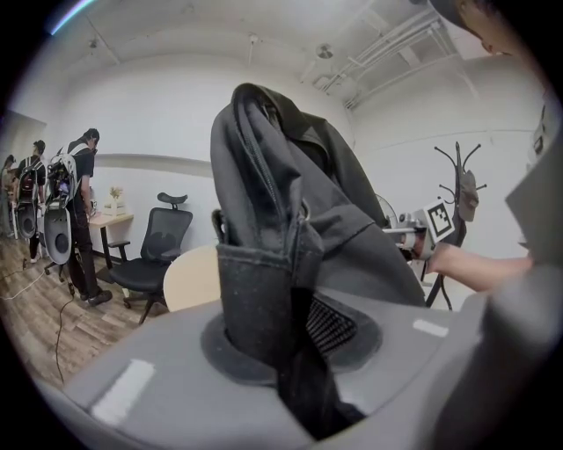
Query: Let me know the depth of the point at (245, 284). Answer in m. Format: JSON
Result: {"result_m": 0.066}
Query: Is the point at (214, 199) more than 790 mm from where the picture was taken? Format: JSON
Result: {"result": true}
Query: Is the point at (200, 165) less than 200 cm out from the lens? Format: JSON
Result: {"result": true}
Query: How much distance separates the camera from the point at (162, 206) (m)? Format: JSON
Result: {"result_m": 1.199}
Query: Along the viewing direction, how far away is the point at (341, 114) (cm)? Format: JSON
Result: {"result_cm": 166.1}
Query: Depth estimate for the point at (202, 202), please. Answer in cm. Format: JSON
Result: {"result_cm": 141.6}
